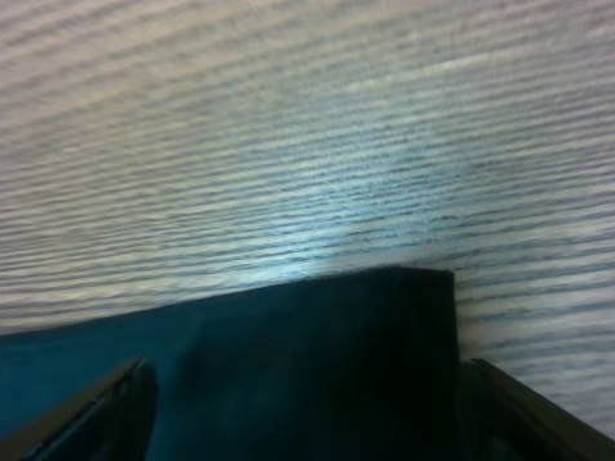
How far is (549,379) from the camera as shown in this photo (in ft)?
0.37

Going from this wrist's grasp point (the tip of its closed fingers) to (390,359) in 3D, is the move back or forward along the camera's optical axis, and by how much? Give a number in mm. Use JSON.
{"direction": "forward", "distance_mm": 23}

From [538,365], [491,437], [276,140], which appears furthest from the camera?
[276,140]

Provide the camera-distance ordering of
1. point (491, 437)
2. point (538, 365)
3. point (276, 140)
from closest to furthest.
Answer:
point (491, 437), point (538, 365), point (276, 140)

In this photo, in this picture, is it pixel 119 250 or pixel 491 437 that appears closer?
pixel 491 437

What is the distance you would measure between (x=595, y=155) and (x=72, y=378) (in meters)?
0.17

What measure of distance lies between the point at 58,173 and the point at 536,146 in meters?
0.16

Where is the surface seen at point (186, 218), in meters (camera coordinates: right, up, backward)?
(-0.039, 0.004, -0.135)

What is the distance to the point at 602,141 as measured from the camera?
0.12 m

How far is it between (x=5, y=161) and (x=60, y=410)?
12.2cm

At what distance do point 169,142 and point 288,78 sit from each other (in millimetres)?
46

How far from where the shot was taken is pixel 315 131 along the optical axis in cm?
13.3

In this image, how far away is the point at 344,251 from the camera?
4.95 inches

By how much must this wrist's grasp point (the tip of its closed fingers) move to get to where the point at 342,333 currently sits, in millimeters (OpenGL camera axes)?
(11, 4, -27)

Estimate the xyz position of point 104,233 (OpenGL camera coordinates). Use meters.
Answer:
(-0.068, -0.001, -0.139)

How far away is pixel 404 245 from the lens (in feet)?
0.40

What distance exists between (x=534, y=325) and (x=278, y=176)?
0.09 meters

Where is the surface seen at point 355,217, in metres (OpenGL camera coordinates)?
(0.015, 0.004, -0.127)

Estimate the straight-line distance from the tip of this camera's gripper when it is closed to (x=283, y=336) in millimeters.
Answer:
30

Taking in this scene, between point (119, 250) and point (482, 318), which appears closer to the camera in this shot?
point (482, 318)

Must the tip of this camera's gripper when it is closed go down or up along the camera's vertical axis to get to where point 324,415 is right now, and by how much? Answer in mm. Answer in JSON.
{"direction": "down", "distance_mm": 18}

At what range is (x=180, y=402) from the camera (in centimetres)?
12.6

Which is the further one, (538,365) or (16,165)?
(16,165)

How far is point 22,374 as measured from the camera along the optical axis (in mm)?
135

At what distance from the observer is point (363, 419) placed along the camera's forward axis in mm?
116

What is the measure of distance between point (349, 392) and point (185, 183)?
0.08m

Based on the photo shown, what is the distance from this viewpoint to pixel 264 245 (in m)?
0.13
